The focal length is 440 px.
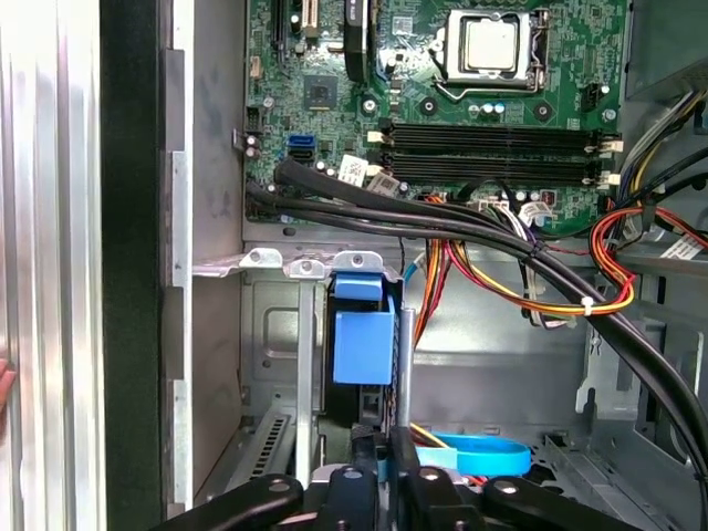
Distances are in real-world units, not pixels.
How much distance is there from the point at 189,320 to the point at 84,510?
0.29 meters

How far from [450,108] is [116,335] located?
0.24 metres

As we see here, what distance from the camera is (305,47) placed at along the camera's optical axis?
0.28 meters

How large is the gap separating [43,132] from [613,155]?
0.39m

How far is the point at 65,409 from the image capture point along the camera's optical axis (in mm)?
324

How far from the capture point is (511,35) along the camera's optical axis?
277 mm

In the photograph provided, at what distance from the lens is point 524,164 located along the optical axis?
0.28m

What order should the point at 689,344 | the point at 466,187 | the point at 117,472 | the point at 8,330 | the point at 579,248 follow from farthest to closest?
the point at 8,330 > the point at 579,248 > the point at 466,187 > the point at 689,344 > the point at 117,472

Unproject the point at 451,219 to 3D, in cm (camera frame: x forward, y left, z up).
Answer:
(23.1, -5.1, 2.7)

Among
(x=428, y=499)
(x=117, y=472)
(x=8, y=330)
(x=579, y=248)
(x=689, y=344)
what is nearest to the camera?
(x=428, y=499)

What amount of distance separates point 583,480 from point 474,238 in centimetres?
16.0

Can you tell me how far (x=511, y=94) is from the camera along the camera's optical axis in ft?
0.93

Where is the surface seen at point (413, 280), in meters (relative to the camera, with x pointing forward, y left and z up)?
(0.312, -0.042, -0.007)

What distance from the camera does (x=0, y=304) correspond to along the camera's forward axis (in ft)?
1.04

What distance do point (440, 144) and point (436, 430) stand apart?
199 mm

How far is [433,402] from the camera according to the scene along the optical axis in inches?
12.49

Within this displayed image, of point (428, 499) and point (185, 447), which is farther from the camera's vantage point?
point (185, 447)

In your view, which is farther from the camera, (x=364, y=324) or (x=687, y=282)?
(x=687, y=282)

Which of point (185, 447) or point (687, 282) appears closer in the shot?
point (185, 447)

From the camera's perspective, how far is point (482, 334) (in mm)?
314

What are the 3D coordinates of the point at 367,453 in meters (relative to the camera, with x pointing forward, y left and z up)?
(0.135, -0.004, -0.057)

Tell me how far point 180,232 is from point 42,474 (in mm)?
305

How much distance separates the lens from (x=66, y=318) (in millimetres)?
319
